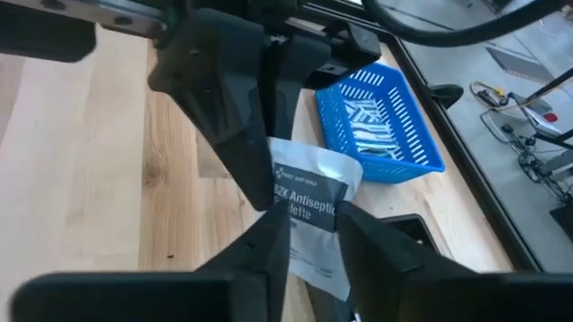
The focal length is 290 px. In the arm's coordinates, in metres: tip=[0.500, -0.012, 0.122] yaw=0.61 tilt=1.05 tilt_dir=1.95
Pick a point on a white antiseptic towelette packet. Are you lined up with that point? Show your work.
White antiseptic towelette packet: at (308, 210)
Spot straight below the gripper: (313, 211)
Offset right in the picture ≈ 0.000 m
Offset up in the picture ≈ 0.003 m
Picture right, in the arm's axes = (cos(yaw), sin(yaw)) = (cos(0.61), sin(0.61)) = (0.820, 0.573)
Picture up, in the arm's axes = (-sin(yaw), cos(yaw)) = (-0.573, 0.820)
Move = offset right × picture right + offset up × picture up = 0.000 × (0.820, 0.573) + 0.003 × (-0.573, 0.820) = (-0.002, 0.002) m
Target = tip + move = (0.500, -0.012) + (-0.002, 0.002) = (0.498, -0.010) m
Distance to move = √((-0.002)² + 0.002²) = 0.003 m
Lined up (within 0.02 m)? 0.003 < 0.02, so yes
